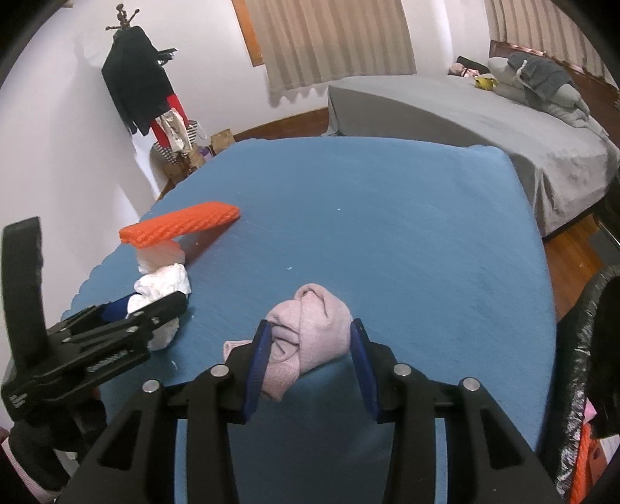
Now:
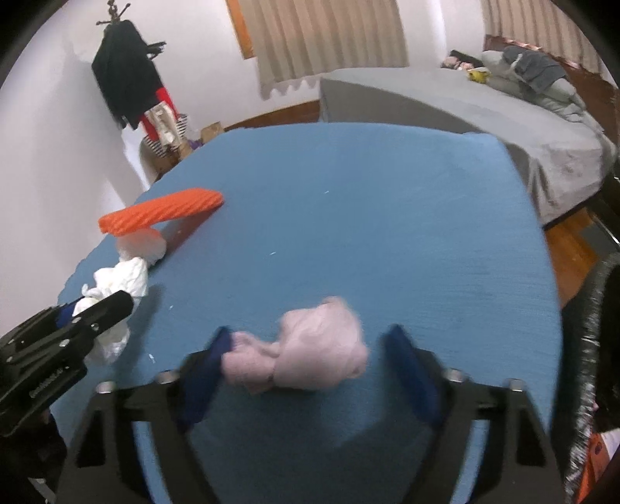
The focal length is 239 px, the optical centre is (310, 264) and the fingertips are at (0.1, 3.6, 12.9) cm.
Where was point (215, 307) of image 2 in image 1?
[239, 315]
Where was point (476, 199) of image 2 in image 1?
[481, 214]
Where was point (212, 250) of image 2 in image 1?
[231, 263]
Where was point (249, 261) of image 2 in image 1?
[268, 274]
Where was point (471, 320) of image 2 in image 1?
[472, 332]
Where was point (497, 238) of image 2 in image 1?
[499, 253]
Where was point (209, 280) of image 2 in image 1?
[230, 291]
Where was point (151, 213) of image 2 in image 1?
[172, 227]
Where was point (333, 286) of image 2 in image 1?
[346, 296]
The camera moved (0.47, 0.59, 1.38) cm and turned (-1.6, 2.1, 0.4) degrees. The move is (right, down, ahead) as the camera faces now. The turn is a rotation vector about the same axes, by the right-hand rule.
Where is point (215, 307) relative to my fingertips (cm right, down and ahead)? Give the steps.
In image 1: (239, 315)
Lens distortion: too large to triangulate
Depth ≈ 15.5 cm
Right of the camera ≈ -6.7 cm
Down from the camera ≈ 3.0 cm
From the fingertips = (right, down, depth) - fingertips = (-6.7, 3.0, 15.5) - (0.1, 3.6, 12.9) = (-6.8, -0.6, 2.6) cm
Between the fingers? no
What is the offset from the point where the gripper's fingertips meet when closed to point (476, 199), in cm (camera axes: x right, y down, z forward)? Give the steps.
In image 1: (481, 214)
Lens distortion: too large to triangulate
Depth ≈ 17.1 cm
Right of the camera ≈ 15.0 cm
Down from the camera ≈ -5.8 cm
From the fingertips = (right, down, depth) - fingertips = (15.0, -5.8, 17.1) - (0.1, 3.6, 12.9) = (14.9, -9.4, 4.2) cm
Between the fingers? no
